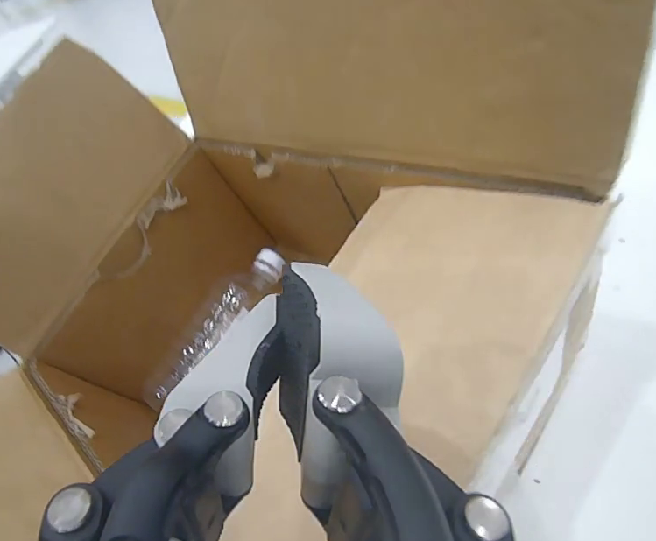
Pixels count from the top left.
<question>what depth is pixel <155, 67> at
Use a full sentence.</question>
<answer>From the lens, pixel <155, 67> is about 99.2 in away.</answer>
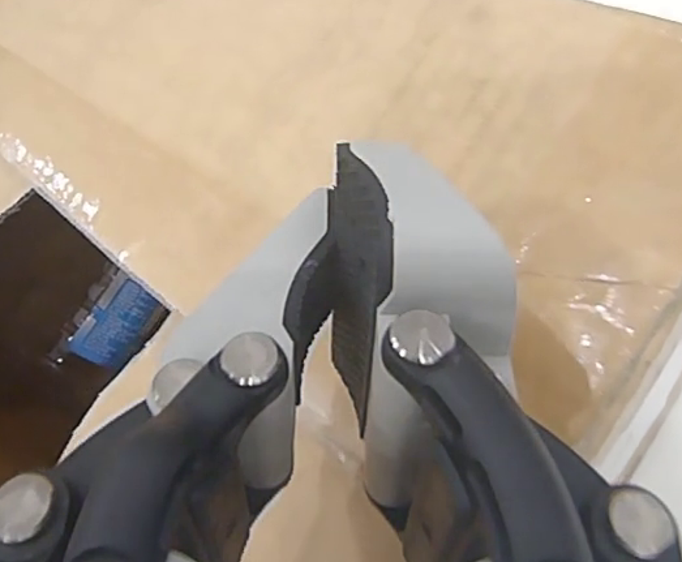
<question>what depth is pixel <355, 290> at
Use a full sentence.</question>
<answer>From the lens, pixel <355, 290> is about 4.4 in away.</answer>
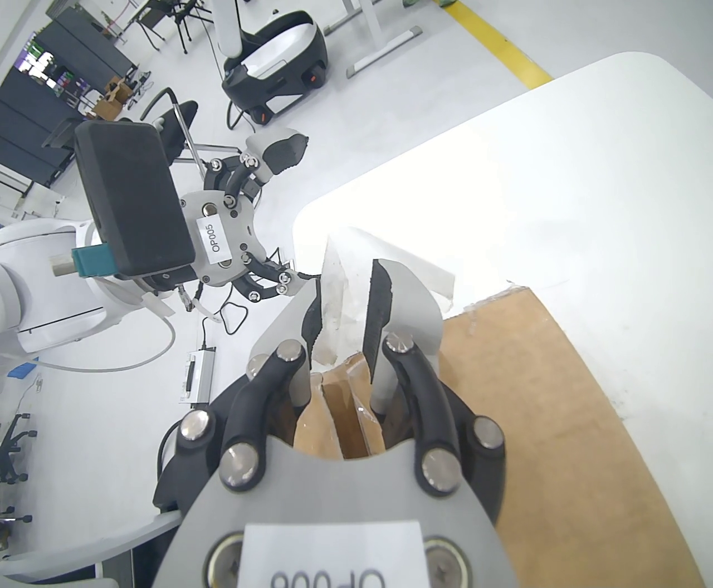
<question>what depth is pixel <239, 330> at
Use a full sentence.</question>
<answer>From the lens, pixel <239, 330> is about 51.4 in away.</answer>
